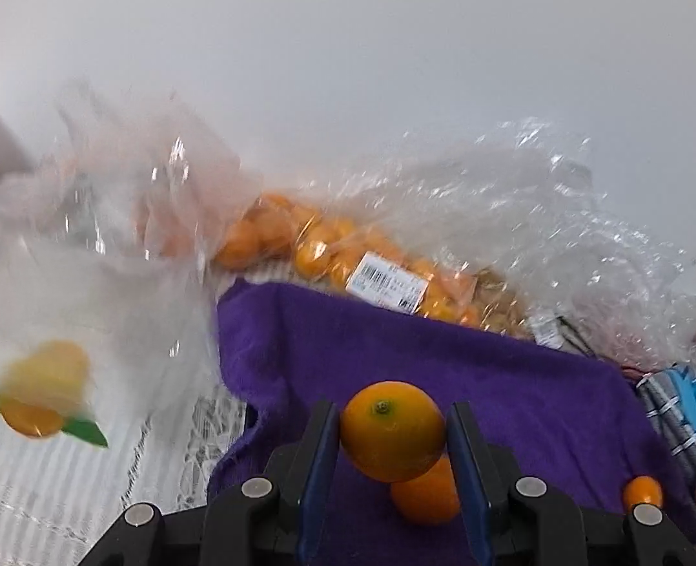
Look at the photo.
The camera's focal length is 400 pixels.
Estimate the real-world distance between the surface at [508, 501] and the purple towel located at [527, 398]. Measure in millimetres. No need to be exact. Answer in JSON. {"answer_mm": 251}
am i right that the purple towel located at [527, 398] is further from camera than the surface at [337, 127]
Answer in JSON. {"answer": false}
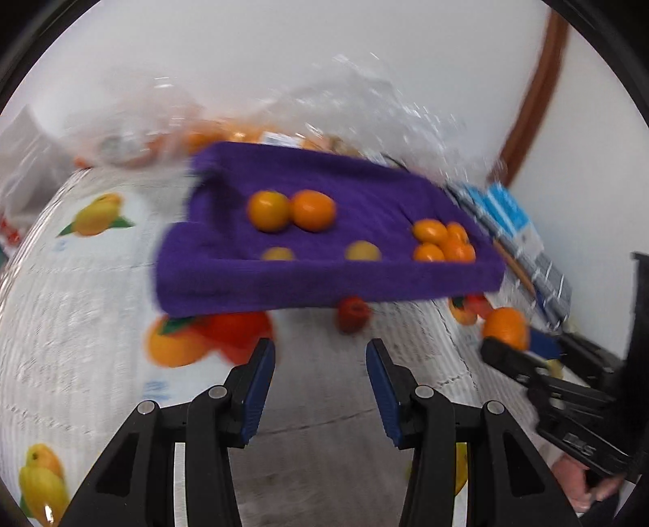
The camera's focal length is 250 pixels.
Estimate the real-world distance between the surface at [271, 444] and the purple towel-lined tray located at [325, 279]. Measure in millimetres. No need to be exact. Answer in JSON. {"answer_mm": 101}
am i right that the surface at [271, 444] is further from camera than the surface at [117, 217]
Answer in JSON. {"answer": false}
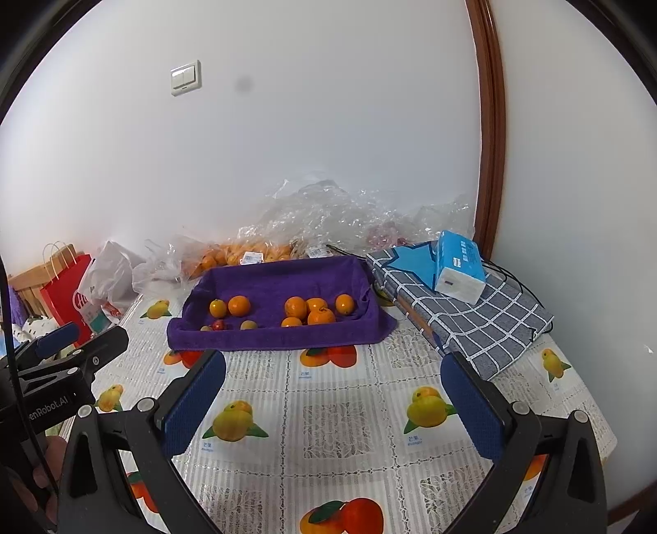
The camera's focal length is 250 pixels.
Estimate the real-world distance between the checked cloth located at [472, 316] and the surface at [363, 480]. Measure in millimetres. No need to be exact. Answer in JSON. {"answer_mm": 312}
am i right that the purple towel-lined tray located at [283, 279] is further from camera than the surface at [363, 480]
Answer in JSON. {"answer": true}
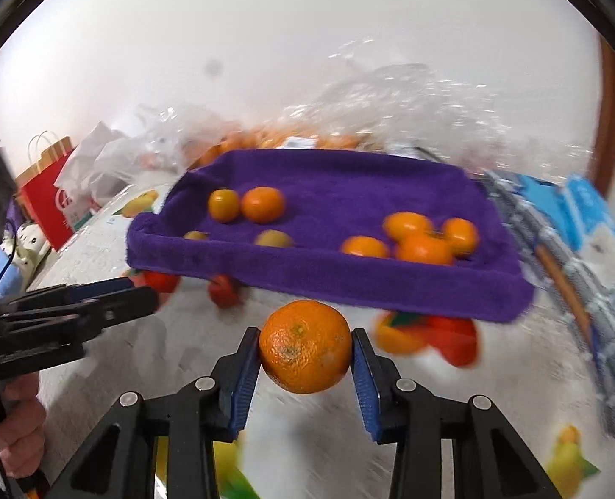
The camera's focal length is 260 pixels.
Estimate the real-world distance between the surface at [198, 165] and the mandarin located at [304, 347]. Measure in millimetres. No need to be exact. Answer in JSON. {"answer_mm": 369}
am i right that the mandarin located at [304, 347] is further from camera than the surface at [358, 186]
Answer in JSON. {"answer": false}
